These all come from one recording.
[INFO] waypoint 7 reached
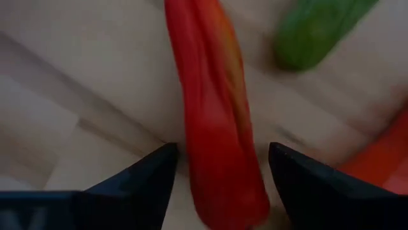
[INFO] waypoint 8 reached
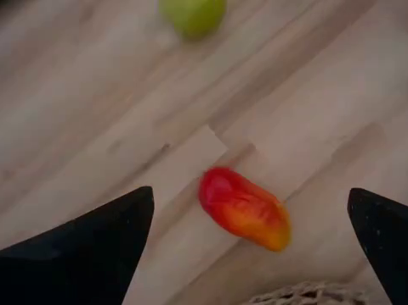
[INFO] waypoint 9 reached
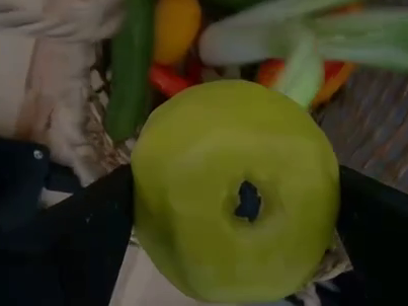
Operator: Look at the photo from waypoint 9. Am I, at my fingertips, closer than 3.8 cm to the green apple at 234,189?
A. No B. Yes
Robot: B
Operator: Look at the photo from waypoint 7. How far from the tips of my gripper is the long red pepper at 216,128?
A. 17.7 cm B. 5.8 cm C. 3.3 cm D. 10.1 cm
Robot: C
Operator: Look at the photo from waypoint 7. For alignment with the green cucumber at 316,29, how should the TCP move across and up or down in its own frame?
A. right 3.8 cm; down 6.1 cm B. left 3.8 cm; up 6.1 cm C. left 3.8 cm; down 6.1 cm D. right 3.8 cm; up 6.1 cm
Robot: D
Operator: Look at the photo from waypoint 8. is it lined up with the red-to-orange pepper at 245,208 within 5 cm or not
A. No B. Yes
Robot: A
